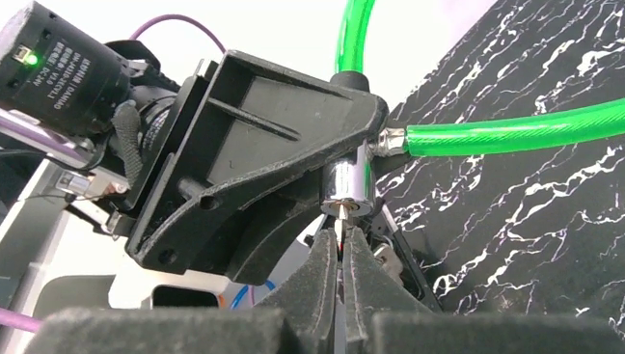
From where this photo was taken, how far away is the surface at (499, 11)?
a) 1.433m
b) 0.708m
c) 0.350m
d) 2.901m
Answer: b
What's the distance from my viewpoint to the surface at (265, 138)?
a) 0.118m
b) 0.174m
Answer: b
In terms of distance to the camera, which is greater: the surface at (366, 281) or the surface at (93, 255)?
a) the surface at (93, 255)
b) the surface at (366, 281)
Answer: a
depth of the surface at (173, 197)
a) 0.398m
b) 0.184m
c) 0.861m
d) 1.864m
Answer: b
